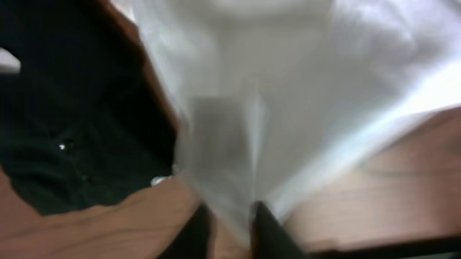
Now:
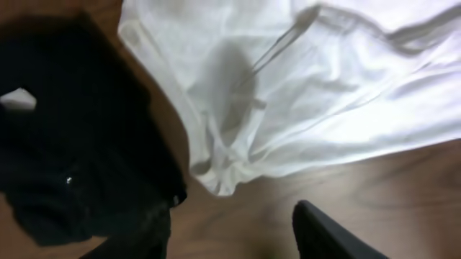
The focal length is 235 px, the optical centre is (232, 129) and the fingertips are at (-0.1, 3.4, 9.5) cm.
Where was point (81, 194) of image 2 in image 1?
[77, 162]
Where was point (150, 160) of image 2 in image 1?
[143, 123]
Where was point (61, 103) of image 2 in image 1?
[47, 65]
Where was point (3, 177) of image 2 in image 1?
out of view
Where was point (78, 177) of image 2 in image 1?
[72, 143]
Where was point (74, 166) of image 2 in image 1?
[66, 132]
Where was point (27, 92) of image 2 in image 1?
[9, 54]
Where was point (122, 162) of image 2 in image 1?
[115, 127]
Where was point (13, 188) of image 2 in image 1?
[6, 156]
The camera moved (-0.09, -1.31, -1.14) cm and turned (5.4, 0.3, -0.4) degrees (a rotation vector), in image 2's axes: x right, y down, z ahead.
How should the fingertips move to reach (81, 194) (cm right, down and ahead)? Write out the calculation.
In image 1: (77, 162)
Lens distortion: small, but the point shifts too little to triangulate reliably
Estimated depth ≈ 22.6 cm
Right of the camera ≈ -14.7 cm
Down from the camera ≈ 6.3 cm
From the fingertips = (right, down, depth) - fingertips = (-14.7, 6.3, 22.6) - (-0.1, 3.4, 9.5) = (-14.6, 2.9, 13.1) cm
Would closing now pinch that exact spot? no
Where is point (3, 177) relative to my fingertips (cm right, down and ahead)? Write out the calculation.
In image 1: out of view, so can't triangulate
Estimated depth ≈ 21.8 cm
Right of the camera ≈ -21.5 cm
Down from the camera ≈ 4.5 cm
From the fingertips = (right, down, depth) - fingertips = (-21.5, 4.5, 21.8) - (-0.1, 3.4, 9.5) = (-21.4, 1.1, 12.3) cm
Would closing now pinch that exact spot? no
